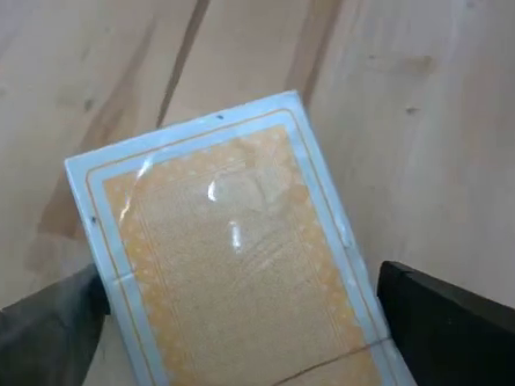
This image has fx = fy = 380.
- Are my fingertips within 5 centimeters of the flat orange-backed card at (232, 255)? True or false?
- true
